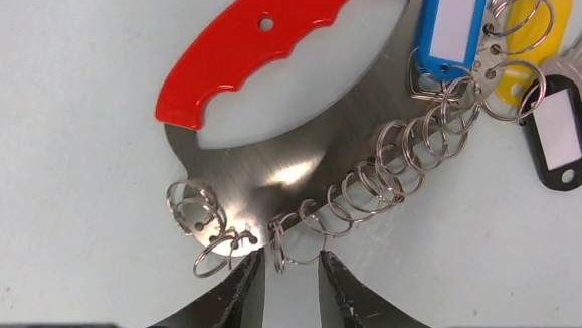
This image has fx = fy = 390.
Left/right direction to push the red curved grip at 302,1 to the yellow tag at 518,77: right.
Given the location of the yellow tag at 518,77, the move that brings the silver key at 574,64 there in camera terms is 2 cm left, 0 cm down and 0 cm forward.
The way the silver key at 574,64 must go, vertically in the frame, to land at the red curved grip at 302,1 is up.
